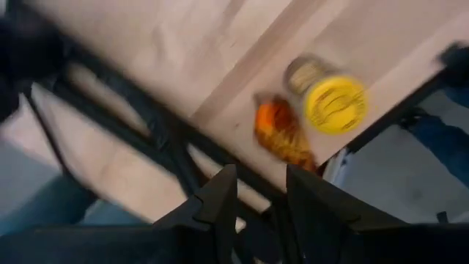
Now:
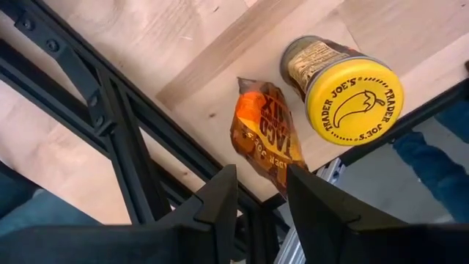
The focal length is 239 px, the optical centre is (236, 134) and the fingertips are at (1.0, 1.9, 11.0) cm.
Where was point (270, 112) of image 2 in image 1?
[281, 117]
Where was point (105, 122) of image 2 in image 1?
[163, 140]
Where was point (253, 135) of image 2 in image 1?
[270, 135]
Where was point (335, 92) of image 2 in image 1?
[319, 99]
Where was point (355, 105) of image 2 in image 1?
[334, 106]
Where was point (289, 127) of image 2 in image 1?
[297, 125]
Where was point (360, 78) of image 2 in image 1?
[334, 88]
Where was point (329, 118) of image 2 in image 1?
[319, 117]
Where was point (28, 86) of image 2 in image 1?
[102, 120]
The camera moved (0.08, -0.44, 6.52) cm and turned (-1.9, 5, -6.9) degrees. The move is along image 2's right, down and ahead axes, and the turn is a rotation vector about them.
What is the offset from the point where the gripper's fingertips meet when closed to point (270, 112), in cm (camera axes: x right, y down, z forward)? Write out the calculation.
In image 1: (281, 117)
Lens distortion: small
With the camera's turn undone = (281, 117) rotated by (1.9, -5, 6.9) degrees = (262, 114)
Disparity in x = 262 - 270 = -8 px, too small to triangulate
Depth ≈ 17.9 cm
Right of the camera = (x - centre x) · depth / focal length = (270 - 236) · 17.9 / 239 = 2.5 cm
Down from the camera = (y - centre y) · depth / focal length = (112 - 134) · 17.9 / 239 = -1.6 cm
From the fingertips = (right, down, depth) - fingertips = (2.5, -1.6, 17.9) - (1.0, 1.9, 11.0) = (1.5, -3.5, 6.9) cm
Would closing now pinch that exact spot? no
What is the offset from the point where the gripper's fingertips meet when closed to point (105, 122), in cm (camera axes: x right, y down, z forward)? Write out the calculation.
In image 1: (163, 140)
Lens distortion: small
With the camera's turn undone = (163, 140) rotated by (1.9, -5, 6.9) degrees = (140, 122)
Disparity in x = 140 - 105 = 35 px
Pixels from centre = 140 - 236 = -96 px
Depth = (focal length · move right - pixels from centre · move ahead) / disparity = (239 · 0.08 - (-96) · 6.52) / 35 = (19.12 - (-625.92)) / 35 = 645.04 / 35 = 18.4 cm
Right of the camera = (x - centre x) · depth / focal length = (105 - 236) · 18.4 / 239 = -10.1 cm
Down from the camera = (y - centre y) · depth / focal length = (122 - 134) · 18.4 / 239 = -0.9 cm
From the fingertips = (right, down, depth) - fingertips = (-10.1, -0.9, 18.4) - (1.0, 1.9, 11.0) = (-11.1, -2.8, 7.4) cm
Would closing now pinch that exact spot? no
